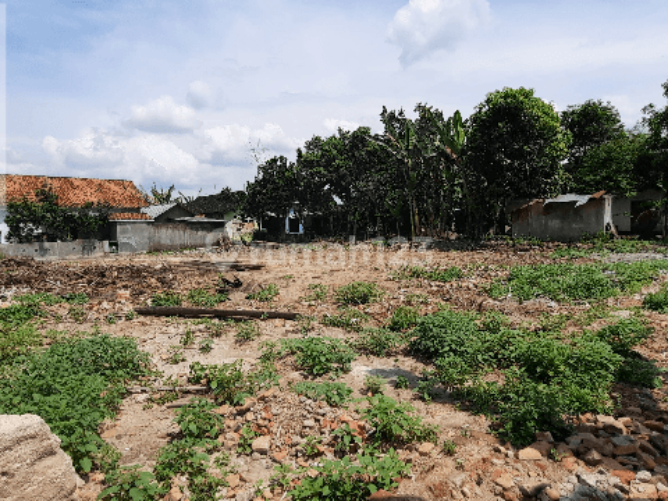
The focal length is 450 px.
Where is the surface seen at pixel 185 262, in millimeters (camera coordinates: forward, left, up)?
(16457, 5513, -435)

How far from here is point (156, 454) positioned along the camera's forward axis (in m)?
3.85

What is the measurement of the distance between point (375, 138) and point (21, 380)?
23.9 meters

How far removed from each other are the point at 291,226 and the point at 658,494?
32880 millimetres

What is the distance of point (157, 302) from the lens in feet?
31.1

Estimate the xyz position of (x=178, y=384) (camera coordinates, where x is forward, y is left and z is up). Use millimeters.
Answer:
(5236, 1837, -1585)

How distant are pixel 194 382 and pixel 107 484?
6.47 ft

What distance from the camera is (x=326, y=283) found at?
1165cm

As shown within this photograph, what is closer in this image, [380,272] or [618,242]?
[380,272]

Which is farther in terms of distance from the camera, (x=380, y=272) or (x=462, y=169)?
(x=462, y=169)

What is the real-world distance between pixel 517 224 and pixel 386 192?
7.86 m

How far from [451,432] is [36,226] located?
75.5 ft

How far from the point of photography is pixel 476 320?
7.46 metres

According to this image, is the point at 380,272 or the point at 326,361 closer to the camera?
the point at 326,361

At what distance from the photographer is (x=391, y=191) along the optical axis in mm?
26541

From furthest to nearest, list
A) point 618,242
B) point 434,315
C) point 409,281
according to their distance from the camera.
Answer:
point 618,242, point 409,281, point 434,315

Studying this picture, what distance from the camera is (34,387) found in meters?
4.27

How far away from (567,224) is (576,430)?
1876 centimetres

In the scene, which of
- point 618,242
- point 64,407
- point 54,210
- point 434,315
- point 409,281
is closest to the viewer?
point 64,407

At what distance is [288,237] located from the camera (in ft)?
101

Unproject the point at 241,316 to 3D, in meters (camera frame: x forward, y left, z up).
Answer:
(8.67, 1.81, -1.28)

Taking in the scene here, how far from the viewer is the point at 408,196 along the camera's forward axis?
77.8 feet

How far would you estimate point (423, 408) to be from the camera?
4653 mm
